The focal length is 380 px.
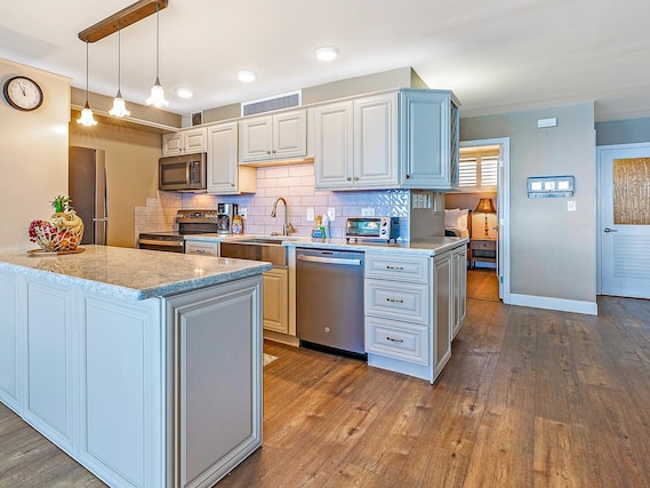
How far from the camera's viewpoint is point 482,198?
7.74 metres

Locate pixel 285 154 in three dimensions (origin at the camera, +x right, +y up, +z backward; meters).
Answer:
(-0.38, 0.85, -3.58)

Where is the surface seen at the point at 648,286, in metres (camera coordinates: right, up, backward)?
(4.27, -0.56, -4.90)

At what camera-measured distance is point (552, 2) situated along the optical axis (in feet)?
7.27

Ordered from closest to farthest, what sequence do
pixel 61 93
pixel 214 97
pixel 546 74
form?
pixel 61 93, pixel 546 74, pixel 214 97

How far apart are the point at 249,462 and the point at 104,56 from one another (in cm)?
317

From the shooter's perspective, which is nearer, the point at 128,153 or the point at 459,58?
the point at 459,58

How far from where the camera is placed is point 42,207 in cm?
254

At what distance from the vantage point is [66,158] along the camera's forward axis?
2675mm

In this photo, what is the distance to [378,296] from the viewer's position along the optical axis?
2.68 meters

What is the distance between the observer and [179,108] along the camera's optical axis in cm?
441

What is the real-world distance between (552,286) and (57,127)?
198 inches

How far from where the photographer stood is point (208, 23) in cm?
248

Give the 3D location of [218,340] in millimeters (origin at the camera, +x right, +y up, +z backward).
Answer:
(-432, -390, -1536)

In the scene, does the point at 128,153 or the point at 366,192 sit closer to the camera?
the point at 366,192

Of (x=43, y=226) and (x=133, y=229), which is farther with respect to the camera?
(x=133, y=229)

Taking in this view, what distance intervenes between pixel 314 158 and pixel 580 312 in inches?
136

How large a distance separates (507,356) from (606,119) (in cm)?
389

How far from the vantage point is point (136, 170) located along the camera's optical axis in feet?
14.6

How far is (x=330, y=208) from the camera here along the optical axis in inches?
144

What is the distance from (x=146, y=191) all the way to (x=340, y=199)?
2.51 meters

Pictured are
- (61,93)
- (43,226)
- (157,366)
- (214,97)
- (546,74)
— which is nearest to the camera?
(157,366)

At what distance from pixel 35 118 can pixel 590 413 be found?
3.84 meters
